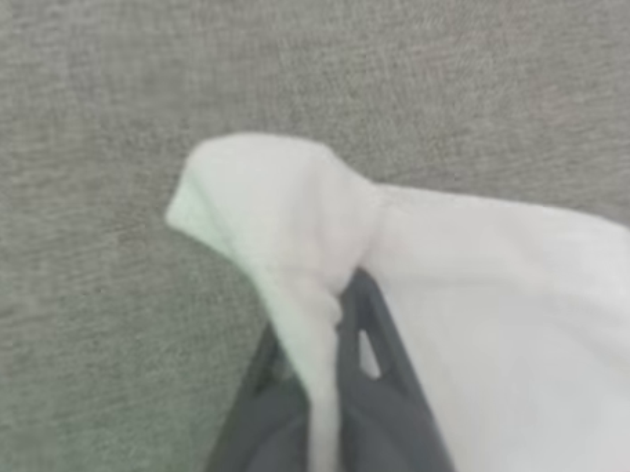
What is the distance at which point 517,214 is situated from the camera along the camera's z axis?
14.8 centimetres

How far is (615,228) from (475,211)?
0.03 meters

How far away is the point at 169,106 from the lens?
14.4 centimetres

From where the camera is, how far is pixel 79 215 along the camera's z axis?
0.456 ft

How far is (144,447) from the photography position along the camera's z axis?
13.5cm

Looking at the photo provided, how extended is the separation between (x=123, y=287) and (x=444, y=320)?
0.07 metres

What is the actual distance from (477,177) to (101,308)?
8.4 centimetres

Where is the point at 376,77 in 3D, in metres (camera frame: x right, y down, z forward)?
(0.014, -0.035, 0.150)

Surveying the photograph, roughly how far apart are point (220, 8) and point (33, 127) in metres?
0.05

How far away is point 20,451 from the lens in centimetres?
13.3

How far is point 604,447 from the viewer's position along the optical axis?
0.14 meters

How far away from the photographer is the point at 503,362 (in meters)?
0.14

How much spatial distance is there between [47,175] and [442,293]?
0.08 m

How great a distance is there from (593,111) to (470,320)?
0.193 feet

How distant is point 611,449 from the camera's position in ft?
0.47

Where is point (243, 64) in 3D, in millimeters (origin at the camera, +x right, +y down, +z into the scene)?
(-15, -37, 147)

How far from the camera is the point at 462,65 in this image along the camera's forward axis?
153 millimetres

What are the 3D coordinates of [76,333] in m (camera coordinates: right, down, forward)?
(-0.047, 0.019, 0.136)
